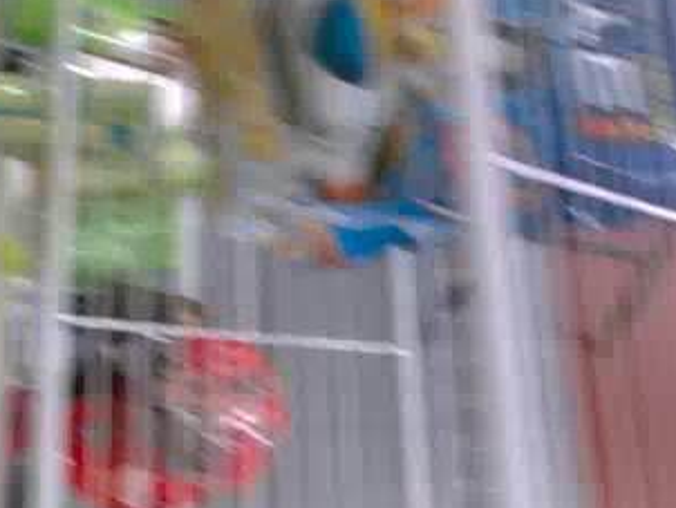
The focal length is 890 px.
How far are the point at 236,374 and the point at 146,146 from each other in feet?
0.871

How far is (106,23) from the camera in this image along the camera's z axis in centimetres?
75.7

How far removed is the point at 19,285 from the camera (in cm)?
69.5

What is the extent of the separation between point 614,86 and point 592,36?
25 mm

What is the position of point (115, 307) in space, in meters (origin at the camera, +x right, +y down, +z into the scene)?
(-0.186, 0.045, 0.733)

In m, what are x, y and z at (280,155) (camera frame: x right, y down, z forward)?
(-0.031, -0.053, 0.474)

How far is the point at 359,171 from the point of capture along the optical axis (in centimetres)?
45.1

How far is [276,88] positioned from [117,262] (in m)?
0.315

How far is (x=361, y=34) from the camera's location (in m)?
0.449

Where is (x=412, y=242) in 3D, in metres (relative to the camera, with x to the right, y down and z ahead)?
(0.040, -0.006, 0.484)

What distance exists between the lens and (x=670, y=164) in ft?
1.352

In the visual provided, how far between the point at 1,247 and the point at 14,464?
0.569 feet

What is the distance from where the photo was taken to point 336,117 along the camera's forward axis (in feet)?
1.494

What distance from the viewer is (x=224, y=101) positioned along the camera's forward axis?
49.9cm

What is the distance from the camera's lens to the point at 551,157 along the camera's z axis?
409mm

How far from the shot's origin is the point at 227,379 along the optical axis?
0.584 m
